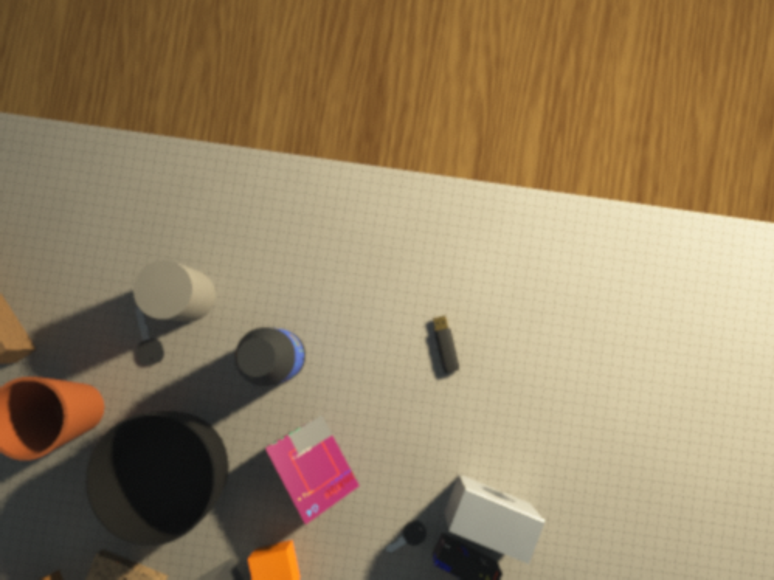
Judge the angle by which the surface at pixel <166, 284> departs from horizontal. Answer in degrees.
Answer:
0 deg
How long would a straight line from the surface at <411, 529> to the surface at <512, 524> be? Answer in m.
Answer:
0.105 metres
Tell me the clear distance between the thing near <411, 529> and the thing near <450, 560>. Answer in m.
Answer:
0.011 metres
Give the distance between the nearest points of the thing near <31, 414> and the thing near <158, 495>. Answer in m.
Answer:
0.020 metres
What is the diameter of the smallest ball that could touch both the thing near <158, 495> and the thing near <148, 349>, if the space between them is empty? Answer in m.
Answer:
0.044 metres
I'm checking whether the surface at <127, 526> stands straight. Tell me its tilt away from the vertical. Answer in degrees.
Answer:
3 deg
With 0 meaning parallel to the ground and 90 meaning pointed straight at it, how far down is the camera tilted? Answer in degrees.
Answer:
85 deg
